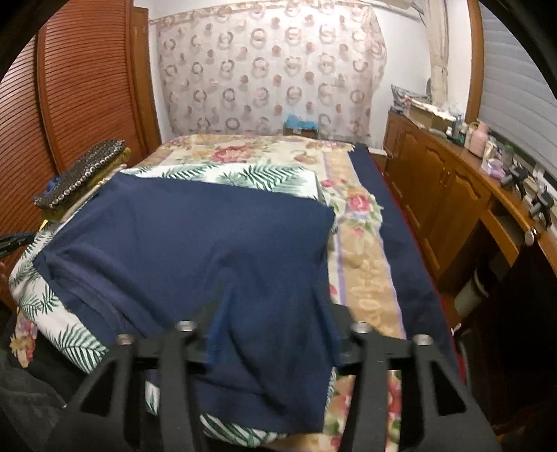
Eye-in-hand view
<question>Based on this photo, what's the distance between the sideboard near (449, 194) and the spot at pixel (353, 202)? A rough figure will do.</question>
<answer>around 28 inches</answer>
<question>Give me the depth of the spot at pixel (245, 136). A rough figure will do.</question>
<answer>around 57 inches</answer>
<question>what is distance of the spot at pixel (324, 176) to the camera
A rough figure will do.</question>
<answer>around 40 inches</answer>
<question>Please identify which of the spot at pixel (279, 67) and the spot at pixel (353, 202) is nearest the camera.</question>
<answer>the spot at pixel (353, 202)</answer>
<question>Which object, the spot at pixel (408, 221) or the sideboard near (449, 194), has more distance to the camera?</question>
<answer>the spot at pixel (408, 221)</answer>
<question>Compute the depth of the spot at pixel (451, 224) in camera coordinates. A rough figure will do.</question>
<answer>around 36 inches</answer>
